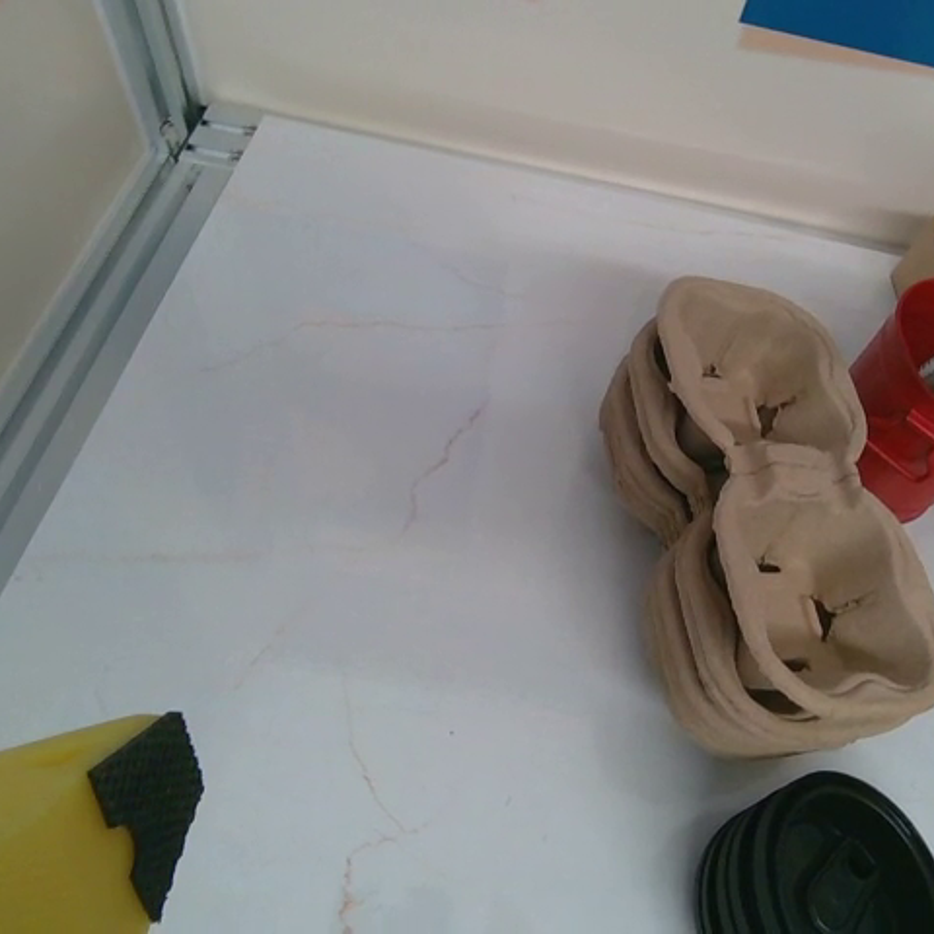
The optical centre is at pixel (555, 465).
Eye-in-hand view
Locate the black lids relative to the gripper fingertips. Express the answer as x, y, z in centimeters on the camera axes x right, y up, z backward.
(11.4, -13.1, -22.7)

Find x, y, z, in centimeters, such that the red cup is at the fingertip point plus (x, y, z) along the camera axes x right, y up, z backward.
(18.0, 6.7, -28.0)

